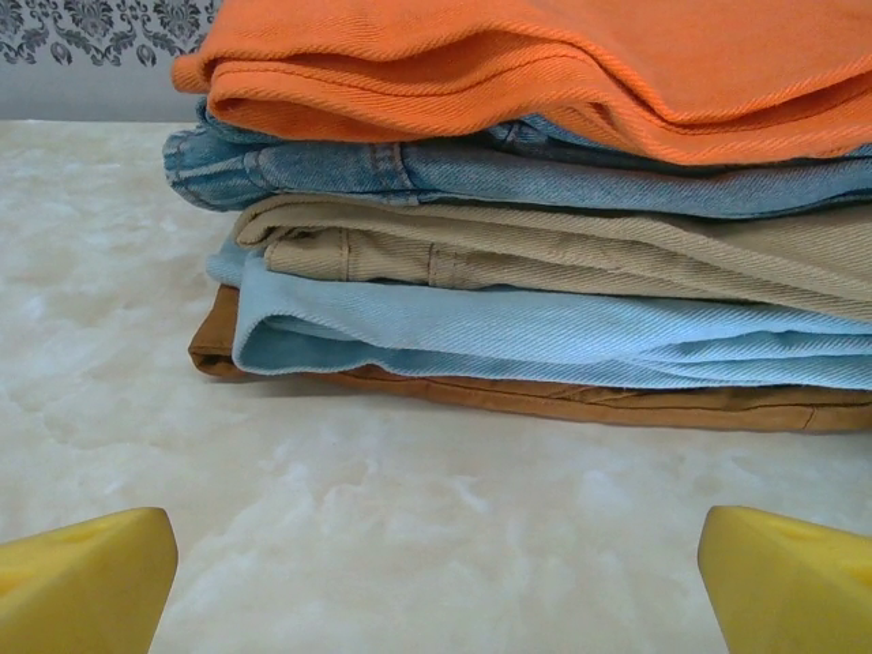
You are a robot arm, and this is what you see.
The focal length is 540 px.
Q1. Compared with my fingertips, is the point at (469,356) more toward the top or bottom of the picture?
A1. Top

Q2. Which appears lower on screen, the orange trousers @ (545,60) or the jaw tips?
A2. The jaw tips

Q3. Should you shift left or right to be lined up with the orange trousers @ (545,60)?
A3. Right

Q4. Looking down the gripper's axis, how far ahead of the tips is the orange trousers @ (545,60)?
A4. 0.108 metres

